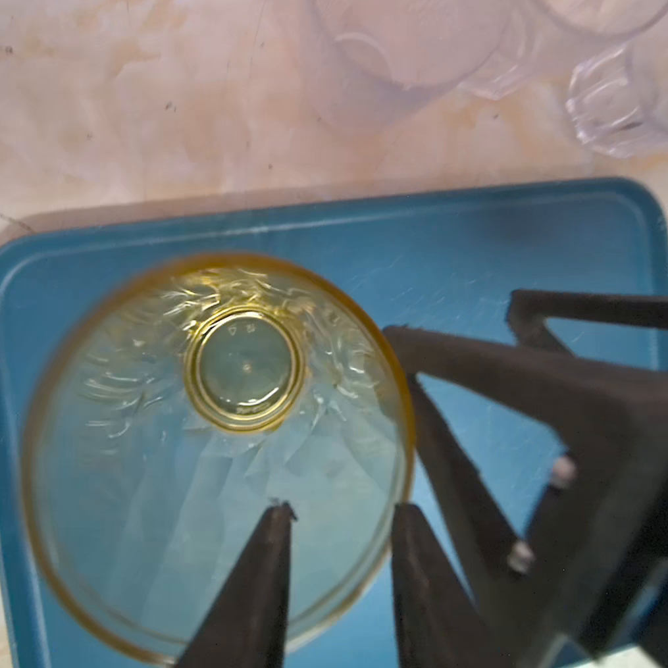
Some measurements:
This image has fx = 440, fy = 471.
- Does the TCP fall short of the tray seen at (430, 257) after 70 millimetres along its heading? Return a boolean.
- true
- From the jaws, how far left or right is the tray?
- 53 millimetres right
